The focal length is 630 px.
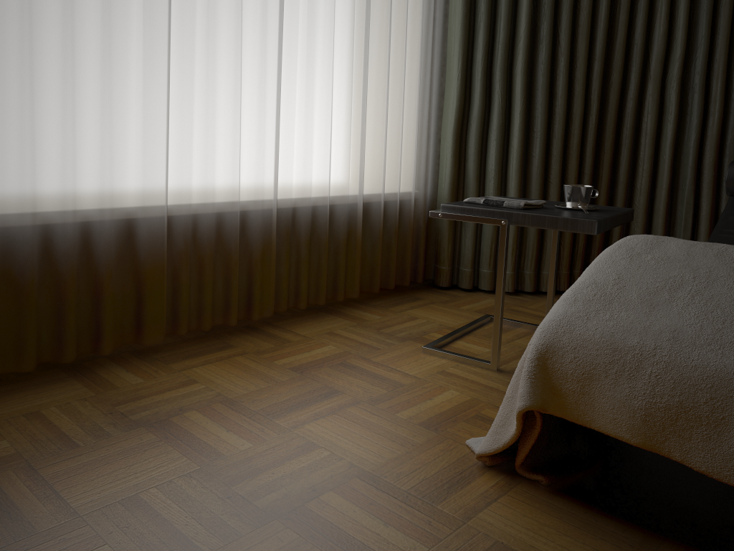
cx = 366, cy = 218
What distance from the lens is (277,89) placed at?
2.31 m

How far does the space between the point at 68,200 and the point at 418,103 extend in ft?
5.28

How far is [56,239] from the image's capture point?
1.82 m

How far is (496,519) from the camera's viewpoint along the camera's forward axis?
48.9 inches

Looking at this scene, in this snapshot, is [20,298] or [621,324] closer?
[621,324]

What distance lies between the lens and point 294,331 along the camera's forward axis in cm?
237

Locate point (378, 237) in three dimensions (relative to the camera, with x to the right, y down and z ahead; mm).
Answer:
(52, 86, 2807)

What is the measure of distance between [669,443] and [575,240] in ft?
6.85

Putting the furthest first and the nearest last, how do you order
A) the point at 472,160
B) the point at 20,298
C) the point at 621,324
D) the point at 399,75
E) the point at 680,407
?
the point at 472,160 → the point at 399,75 → the point at 20,298 → the point at 621,324 → the point at 680,407

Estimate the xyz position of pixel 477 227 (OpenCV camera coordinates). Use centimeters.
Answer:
(54, 4, 311)

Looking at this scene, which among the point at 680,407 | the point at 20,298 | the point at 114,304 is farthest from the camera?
the point at 114,304

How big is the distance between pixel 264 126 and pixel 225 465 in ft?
4.05

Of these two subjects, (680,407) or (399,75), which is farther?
(399,75)

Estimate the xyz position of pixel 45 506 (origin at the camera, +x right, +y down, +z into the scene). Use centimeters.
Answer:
(-62, 55, 122)

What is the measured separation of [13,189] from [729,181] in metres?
2.31

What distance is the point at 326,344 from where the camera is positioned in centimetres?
224

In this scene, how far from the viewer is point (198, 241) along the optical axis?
217cm

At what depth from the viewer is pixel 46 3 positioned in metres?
1.74

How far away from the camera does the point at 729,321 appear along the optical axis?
1.20 meters

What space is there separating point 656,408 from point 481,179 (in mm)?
2013

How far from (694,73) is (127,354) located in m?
2.77

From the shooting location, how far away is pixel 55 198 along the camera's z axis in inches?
71.1
